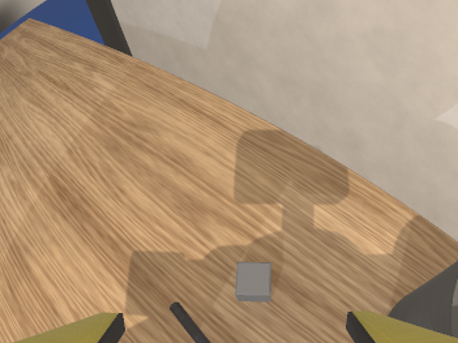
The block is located 5.9 centimetres from the end effector's fingertips.
